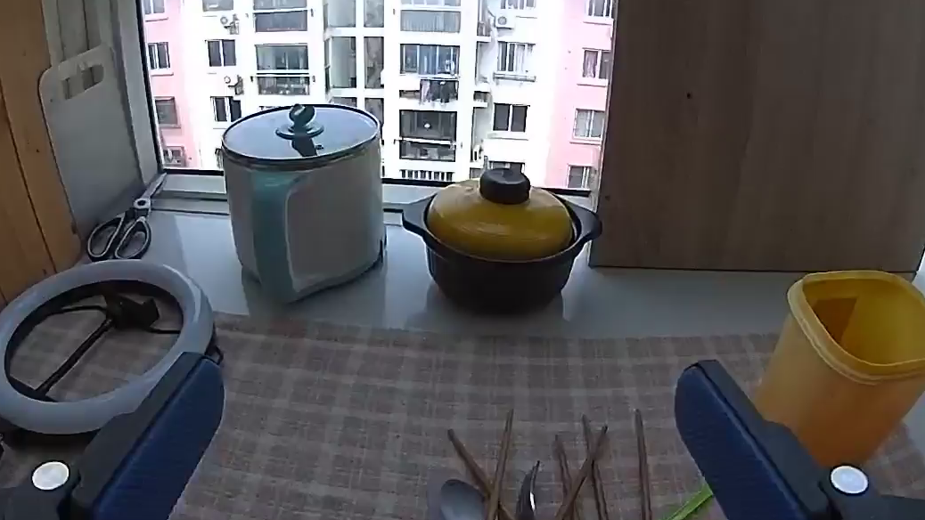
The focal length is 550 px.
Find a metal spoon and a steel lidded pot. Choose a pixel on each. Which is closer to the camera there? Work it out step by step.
Metal spoon: pixel (462, 512), depth ≈ 33.6 cm
Steel lidded pot: pixel (304, 196), depth ≈ 49.1 cm
Compare the depths: 33.6 < 49.1
Closer: metal spoon
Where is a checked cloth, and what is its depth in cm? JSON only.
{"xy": [335, 445], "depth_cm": 38.6}
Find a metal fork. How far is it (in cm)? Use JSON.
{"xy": [531, 503], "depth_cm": 33.7}
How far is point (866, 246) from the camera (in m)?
0.590
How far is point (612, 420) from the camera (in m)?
0.412
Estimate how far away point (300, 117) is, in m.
0.543
